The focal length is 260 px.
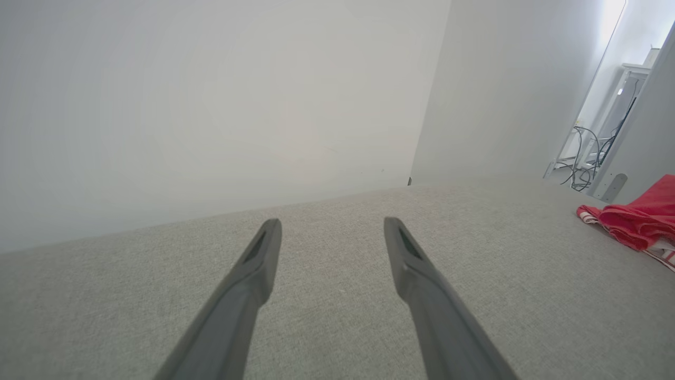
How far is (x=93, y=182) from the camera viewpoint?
396 millimetres

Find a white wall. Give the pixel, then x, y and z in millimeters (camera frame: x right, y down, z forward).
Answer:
(211, 106), at (-212, -126, 433)

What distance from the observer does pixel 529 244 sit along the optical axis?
30.2 centimetres

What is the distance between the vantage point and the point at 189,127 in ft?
1.41

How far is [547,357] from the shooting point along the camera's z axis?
0.18 meters

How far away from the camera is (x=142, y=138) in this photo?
405mm

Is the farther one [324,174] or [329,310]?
[324,174]

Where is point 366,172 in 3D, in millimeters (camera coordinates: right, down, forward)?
(73, -21, 646)

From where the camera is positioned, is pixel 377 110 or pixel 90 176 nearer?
pixel 90 176

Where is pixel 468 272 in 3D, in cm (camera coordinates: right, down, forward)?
(12.7, 8.8, 24.8)

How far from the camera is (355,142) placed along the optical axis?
59.6 centimetres

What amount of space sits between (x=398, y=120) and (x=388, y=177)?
0.497 ft

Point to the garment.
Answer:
(638,221)

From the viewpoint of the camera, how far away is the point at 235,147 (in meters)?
0.48

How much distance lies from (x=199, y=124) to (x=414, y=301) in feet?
1.51

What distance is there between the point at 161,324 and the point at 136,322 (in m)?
0.02

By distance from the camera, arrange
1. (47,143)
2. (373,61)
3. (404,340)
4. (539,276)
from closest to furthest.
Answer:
(404,340), (539,276), (47,143), (373,61)

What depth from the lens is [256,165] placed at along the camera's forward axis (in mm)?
509

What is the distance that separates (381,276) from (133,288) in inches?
8.40
